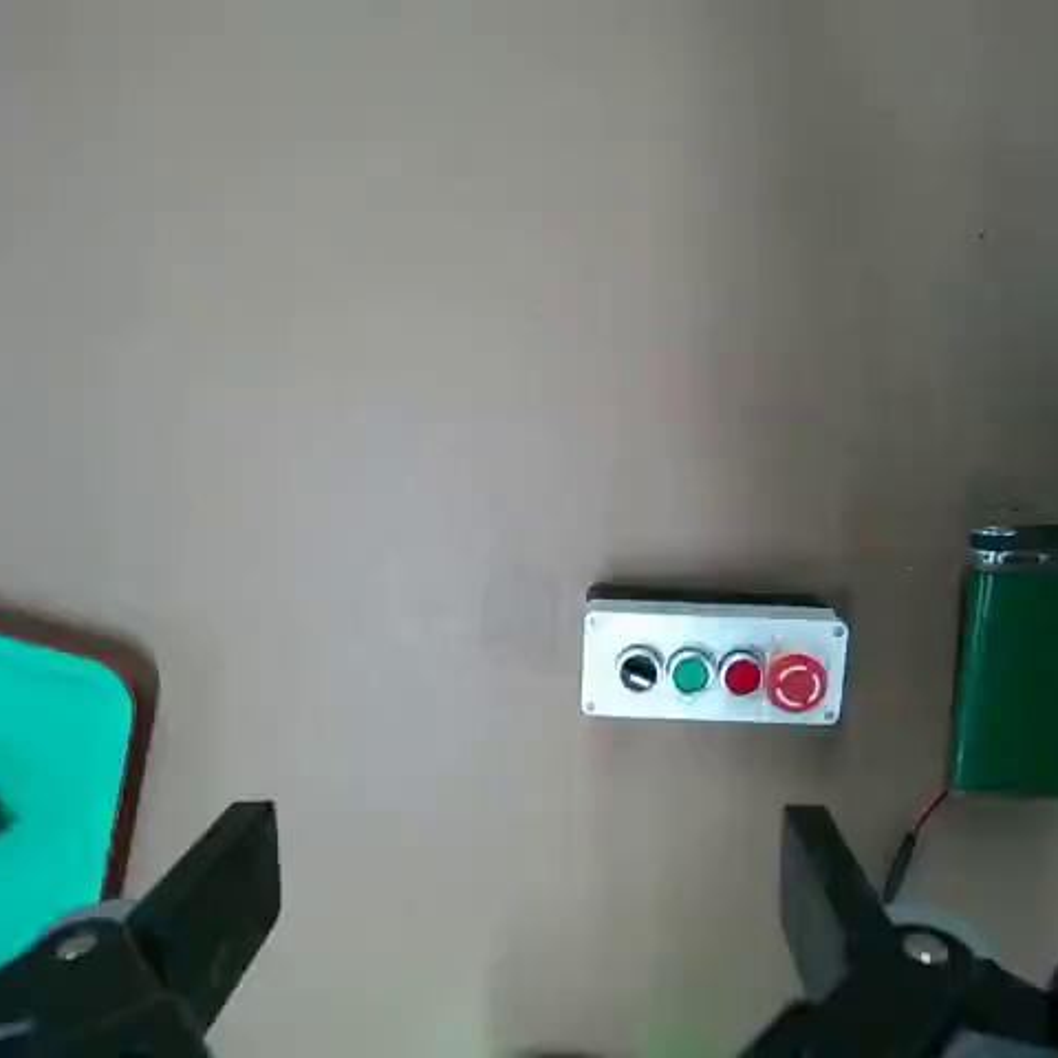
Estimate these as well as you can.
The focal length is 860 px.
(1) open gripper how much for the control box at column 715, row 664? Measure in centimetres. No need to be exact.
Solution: Around 8 cm across.
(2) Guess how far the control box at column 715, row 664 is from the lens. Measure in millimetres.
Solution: 552 mm or so.
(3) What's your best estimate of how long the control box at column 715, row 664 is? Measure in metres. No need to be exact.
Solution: I'd say 0.17 m.
